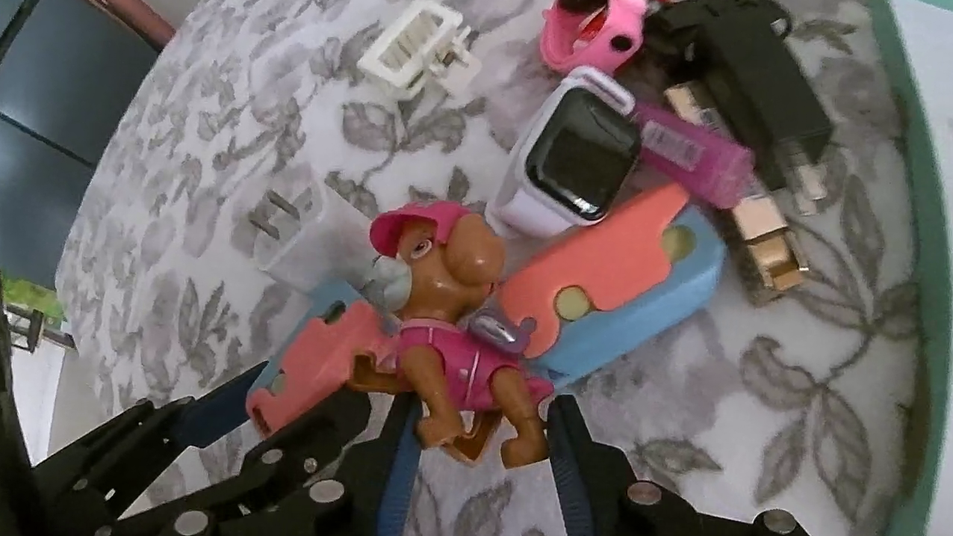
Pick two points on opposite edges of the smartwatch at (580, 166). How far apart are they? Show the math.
Real span ≈ 3.4 cm
Edges: (522, 134), (620, 189)
Apparent span = √((620 − 522)² + (189 − 134)²) = 112 px
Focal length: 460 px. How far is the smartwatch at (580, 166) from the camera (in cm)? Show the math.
Depth = focal length × real span / apparent span = 460 × 3.4 / 112 = 14.0 cm
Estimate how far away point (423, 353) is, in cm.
11.2
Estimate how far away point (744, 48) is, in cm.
11.5
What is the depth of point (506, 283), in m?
0.138
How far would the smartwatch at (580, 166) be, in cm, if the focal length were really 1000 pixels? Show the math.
Depth = focal length × real span / apparent span = 1000 × 3.4 / 112 = 30.4 cm
